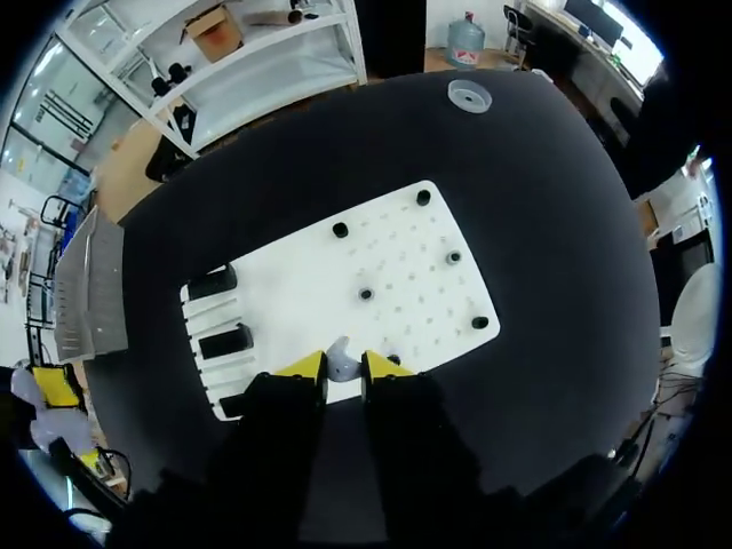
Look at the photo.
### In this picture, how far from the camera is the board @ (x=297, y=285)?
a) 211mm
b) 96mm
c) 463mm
a)

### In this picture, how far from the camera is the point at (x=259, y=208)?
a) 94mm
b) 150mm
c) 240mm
c)

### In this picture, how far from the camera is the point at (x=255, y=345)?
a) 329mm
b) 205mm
b)

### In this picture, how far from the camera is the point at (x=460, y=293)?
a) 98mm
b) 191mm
b)

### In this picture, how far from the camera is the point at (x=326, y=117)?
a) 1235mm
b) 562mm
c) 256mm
c)

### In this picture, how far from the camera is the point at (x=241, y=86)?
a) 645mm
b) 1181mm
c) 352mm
b)

